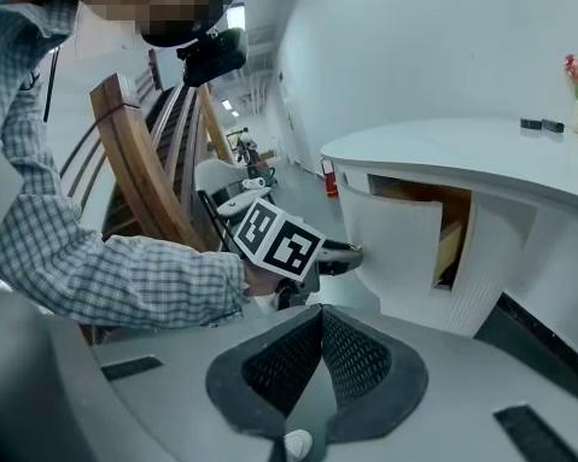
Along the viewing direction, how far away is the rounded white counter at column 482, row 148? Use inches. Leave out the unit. 4.7
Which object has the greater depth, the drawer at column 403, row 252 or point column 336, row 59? point column 336, row 59
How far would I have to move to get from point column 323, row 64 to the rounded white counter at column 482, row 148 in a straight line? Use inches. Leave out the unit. 67.7
